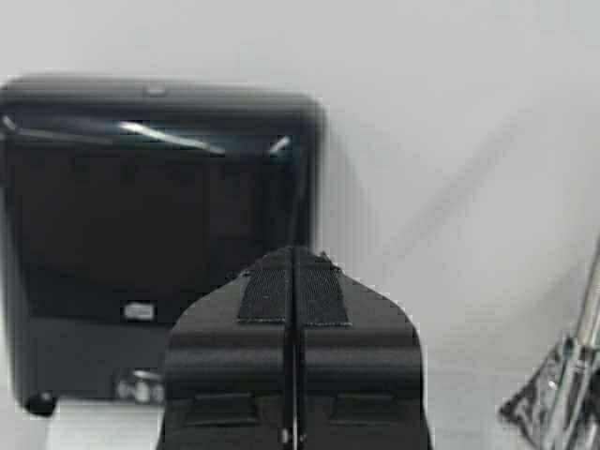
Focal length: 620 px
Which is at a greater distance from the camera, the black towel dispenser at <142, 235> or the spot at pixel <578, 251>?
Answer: The spot at pixel <578, 251>.
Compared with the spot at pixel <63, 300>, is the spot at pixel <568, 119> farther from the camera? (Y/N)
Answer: Y.
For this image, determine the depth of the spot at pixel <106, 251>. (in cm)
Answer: 56.1 cm.
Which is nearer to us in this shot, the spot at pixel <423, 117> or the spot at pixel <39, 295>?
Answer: The spot at pixel <39, 295>.
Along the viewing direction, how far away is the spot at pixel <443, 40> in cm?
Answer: 65.5 cm.
